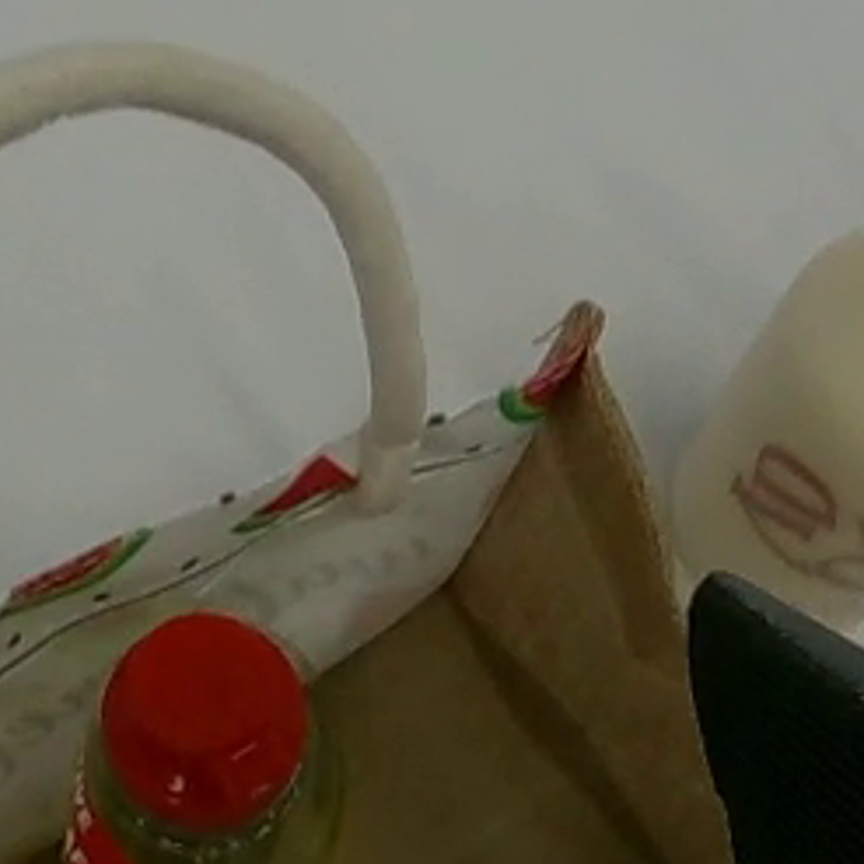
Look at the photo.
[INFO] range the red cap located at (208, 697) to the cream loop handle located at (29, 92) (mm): 84
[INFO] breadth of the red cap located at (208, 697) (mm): 29
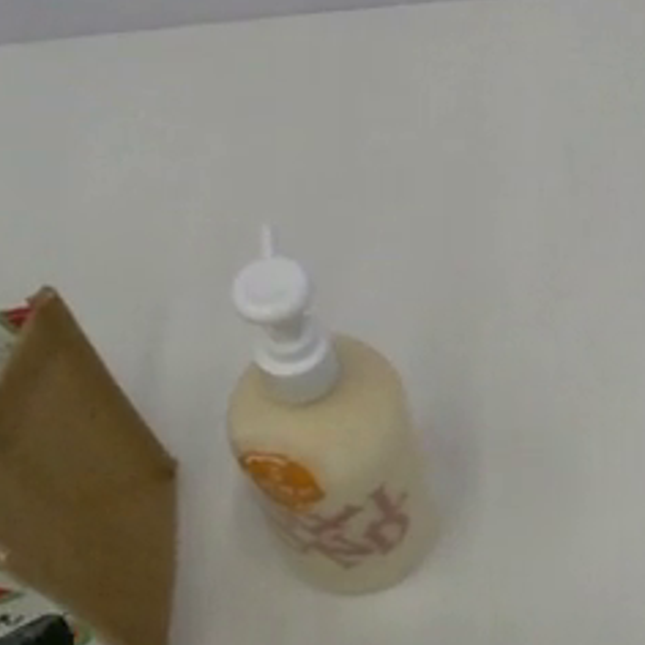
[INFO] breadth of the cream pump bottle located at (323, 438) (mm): 73
